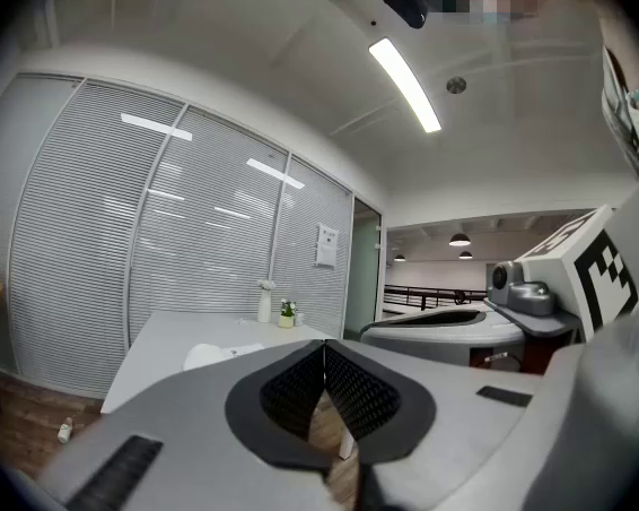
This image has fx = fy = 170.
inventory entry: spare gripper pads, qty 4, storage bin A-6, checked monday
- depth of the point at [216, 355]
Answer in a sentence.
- The distance between the lens and the point at [216, 355] is 1.8 feet.
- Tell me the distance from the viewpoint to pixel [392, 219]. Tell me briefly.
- The depth of pixel [392, 219] is 10.1 feet.
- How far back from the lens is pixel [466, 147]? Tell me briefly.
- Judging by eye, pixel [466, 147] is 7.2 feet from the camera.
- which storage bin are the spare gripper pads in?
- bin A-6
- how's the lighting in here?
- it's fairly bright and even, with a glowing rectangular light on the ceiling.
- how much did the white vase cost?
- can't tell from a photo
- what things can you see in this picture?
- gripper, table, vase, small potted plant, blinds, ceiling light
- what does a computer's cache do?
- it keeps recently or often used data close by so it can be reached faster.
